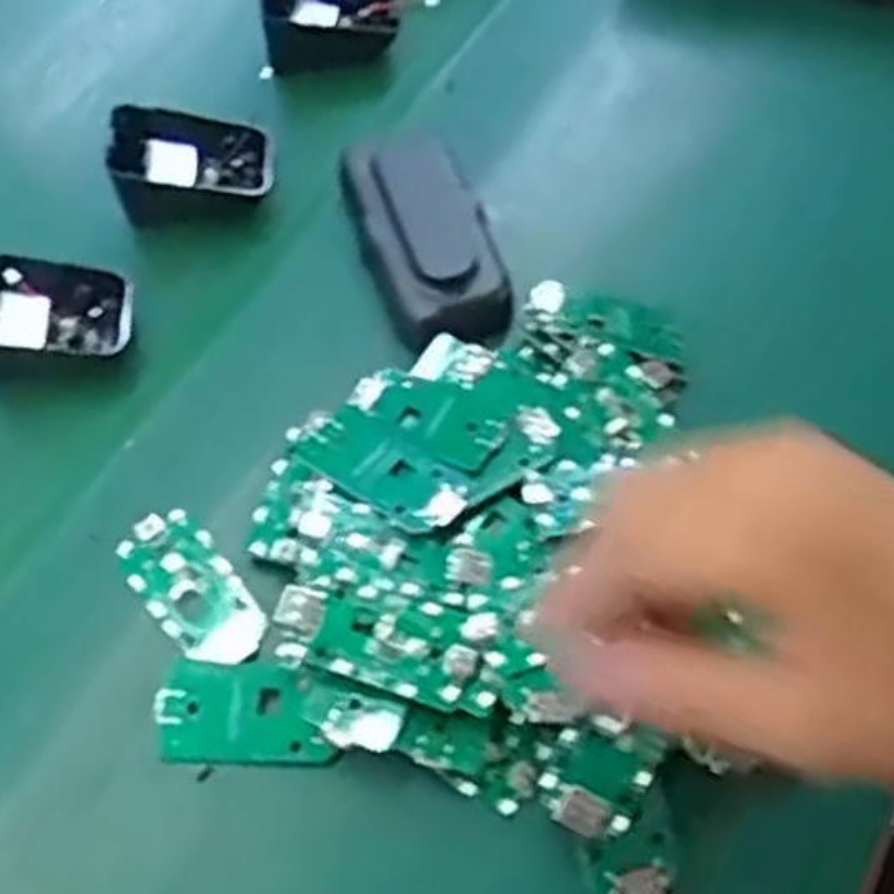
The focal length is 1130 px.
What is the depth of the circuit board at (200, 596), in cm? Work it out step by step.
Edge pixels: (139, 520), (244, 662)
True span ≈ 6.2 cm
Span in pixels = √((244 − 139)² + (662 − 520)²) = 177 px
Distance from the camera = focal length × true span ÷ span in pixels = 1130 × 6.2 ÷ 177 = 39.6 cm
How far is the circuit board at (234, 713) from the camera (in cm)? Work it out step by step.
Edge pixels: (159, 751), (338, 752)
True span ≈ 5.9 cm
Span in pixels = √((338 − 159)² + (752 − 751)²) = 179 px
Distance from the camera = focal length × true span ÷ span in pixels = 1130 × 5.9 ÷ 179 = 37.2 cm
